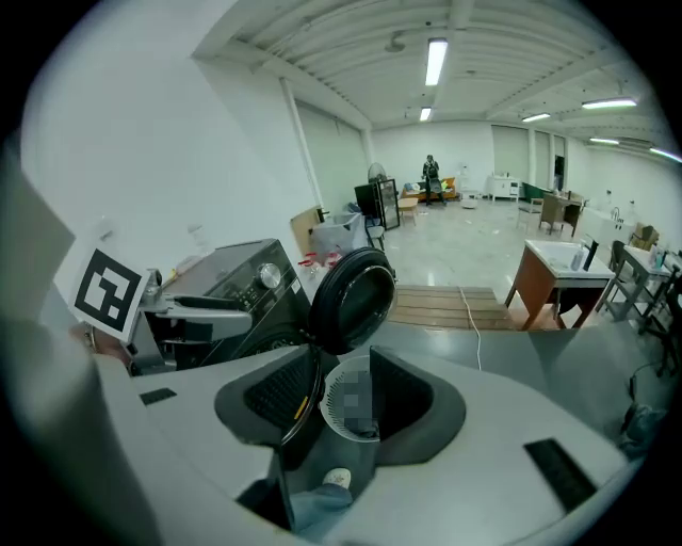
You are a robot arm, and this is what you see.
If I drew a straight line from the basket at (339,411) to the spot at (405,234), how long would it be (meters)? 3.065
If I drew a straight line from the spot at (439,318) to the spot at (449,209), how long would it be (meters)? 4.151
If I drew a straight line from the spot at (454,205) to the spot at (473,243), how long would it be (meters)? 2.899
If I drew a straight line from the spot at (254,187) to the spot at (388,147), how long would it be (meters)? 5.191
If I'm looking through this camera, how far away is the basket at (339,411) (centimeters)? 53.8
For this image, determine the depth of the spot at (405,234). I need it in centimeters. 299.9
